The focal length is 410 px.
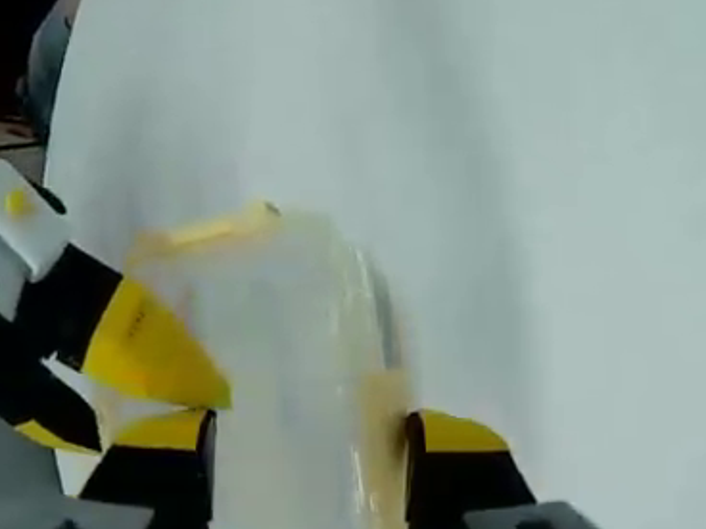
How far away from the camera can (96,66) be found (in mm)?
265

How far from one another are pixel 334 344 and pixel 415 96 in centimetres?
13.7

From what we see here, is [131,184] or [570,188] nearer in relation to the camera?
[570,188]

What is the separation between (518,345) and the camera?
0.180m

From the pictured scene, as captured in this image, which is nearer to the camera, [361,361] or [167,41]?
[361,361]

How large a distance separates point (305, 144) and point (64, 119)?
230mm

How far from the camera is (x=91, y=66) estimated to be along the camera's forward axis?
267 millimetres

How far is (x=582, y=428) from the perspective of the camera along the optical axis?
167 mm

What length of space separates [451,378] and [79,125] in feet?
1.052

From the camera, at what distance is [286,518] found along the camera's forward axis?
0.618 ft

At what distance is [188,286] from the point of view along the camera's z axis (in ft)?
0.712

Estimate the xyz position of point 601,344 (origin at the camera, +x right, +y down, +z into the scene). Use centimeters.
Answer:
(12.3, 4.2, 17.1)

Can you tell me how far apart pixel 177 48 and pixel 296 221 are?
0.560ft

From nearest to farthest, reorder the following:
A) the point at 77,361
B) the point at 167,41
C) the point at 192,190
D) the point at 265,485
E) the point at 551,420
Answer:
the point at 77,361
the point at 551,420
the point at 265,485
the point at 192,190
the point at 167,41

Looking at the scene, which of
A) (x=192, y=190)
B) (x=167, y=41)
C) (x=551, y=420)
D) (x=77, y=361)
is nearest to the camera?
(x=77, y=361)

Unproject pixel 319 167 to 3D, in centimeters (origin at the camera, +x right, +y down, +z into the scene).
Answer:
(-1.8, -5.1, 21.0)

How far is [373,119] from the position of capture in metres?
0.208

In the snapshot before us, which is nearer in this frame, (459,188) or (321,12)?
(459,188)

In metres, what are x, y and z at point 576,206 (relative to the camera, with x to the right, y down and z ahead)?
(0.114, -0.026, 0.182)

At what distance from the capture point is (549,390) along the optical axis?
6.85 inches

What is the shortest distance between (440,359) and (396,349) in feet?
0.071

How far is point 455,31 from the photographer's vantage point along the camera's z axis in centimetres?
20.6

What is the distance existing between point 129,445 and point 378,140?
0.594 feet
